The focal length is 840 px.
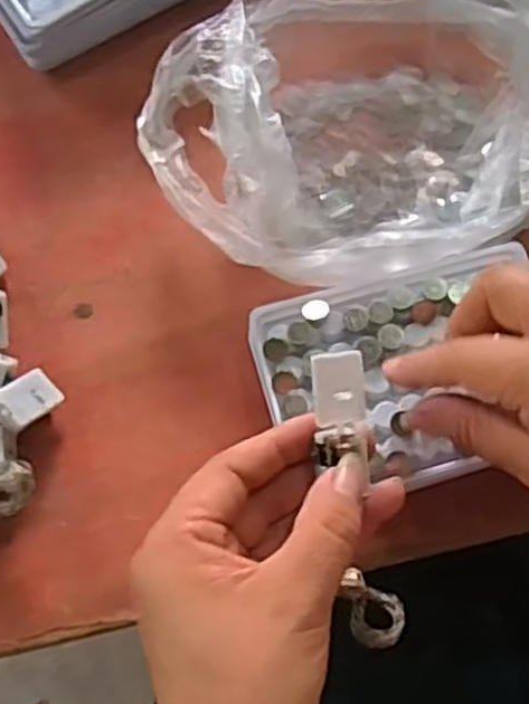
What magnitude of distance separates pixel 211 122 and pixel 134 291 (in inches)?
3.50

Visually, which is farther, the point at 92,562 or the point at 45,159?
the point at 45,159

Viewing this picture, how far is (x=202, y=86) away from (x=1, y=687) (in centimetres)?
69.3

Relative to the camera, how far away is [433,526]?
14.22 inches

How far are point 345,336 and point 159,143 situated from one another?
12.7 cm

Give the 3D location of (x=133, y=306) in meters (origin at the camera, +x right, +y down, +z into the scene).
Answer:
(-0.062, -0.022, 0.412)

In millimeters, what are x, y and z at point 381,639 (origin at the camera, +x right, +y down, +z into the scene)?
(47, 114, 327)

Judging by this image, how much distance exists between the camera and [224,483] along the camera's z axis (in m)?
0.30

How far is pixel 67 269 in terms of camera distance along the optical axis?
42.1cm

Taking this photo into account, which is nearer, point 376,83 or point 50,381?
point 50,381

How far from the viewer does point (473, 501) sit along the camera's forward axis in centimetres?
36.6

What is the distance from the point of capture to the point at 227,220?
0.38 metres

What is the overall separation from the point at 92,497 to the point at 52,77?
230mm

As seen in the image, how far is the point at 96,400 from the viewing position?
39.6 centimetres

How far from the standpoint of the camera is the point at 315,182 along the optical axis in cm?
41.9

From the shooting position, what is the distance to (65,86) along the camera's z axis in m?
0.46

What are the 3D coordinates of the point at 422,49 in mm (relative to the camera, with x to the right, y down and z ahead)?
(84, -161, 442)

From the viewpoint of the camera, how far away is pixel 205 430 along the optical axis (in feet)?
1.26

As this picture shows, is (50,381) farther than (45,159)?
No

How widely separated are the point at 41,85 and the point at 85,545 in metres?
0.25

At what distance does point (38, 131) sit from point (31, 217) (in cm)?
5.3
